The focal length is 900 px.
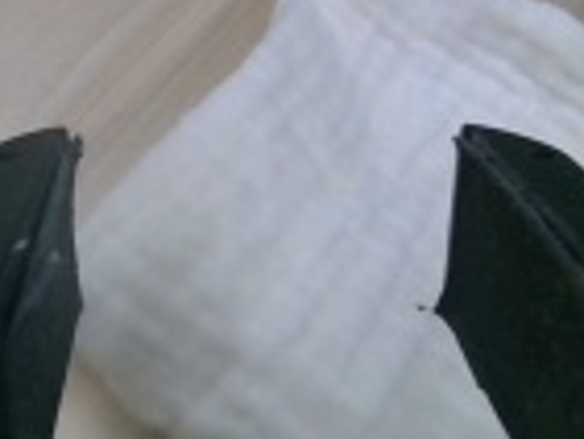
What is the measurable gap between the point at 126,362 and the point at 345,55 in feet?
0.298

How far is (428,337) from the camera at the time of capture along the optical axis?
0.184 m

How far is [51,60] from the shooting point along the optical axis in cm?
20.7

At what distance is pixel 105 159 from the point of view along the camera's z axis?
200 millimetres

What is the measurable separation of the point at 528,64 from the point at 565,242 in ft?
0.513

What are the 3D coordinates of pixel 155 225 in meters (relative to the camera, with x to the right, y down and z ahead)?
(-0.027, 0.001, 0.172)

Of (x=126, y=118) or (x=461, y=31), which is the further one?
(x=461, y=31)

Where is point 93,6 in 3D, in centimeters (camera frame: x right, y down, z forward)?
(-5.0, -5.3, 21.8)

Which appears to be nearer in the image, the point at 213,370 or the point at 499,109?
the point at 213,370

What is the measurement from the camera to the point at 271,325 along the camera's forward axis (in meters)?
0.172

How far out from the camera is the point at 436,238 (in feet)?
0.650

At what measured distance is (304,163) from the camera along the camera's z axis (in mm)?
191

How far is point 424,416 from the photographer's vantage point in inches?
6.95

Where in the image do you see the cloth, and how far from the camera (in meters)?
[349,242], 0.187 meters

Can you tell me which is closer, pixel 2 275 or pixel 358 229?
pixel 2 275

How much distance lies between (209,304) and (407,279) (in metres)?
0.043

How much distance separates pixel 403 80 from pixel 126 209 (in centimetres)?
8.1

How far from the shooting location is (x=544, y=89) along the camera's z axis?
227 mm
